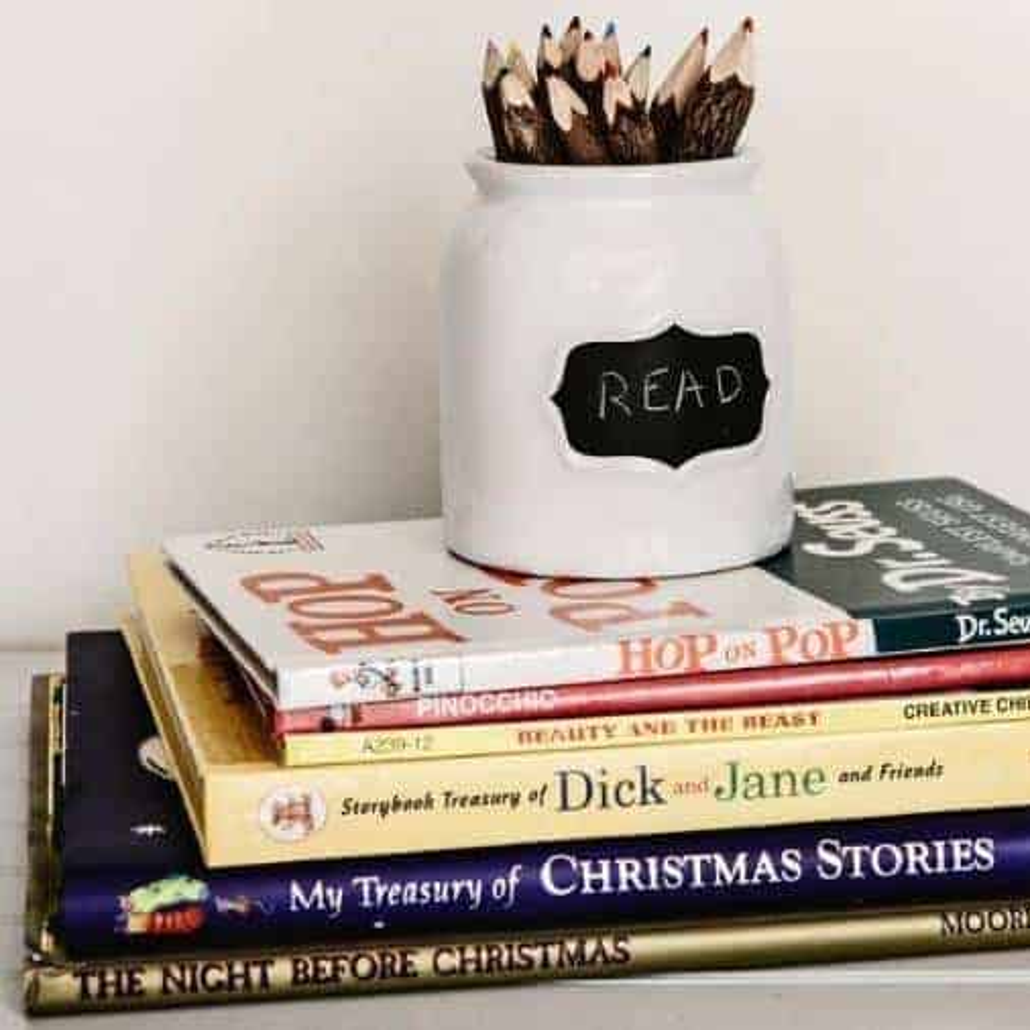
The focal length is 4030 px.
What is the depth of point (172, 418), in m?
1.257
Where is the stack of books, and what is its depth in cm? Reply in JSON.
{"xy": [666, 764], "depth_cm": 98.7}
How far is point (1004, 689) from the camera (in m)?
1.018
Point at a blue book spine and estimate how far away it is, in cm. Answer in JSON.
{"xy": [691, 874], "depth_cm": 98.4}
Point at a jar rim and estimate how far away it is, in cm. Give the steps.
Pixel: (609, 174)
Edges: (471, 176), (756, 172)
Span in pixels = √((756 - 471)² + (176 - 172)²) = 285 px
Real span ≈ 7.5 cm
Distance from the camera = focal length × real span / span in pixels = 4030 × 7.5 / 285 = 106.1 cm
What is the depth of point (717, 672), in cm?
100.0
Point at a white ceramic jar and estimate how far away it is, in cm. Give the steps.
Pixel: (615, 373)
Edges: (611, 169), (619, 577)
Span in pixels = √((619 - 611)² + (577 - 169)²) = 408 px
Real span ≈ 10.9 cm
Distance from the camera = focal length × real span / span in pixels = 4030 × 10.9 / 408 = 107.7 cm
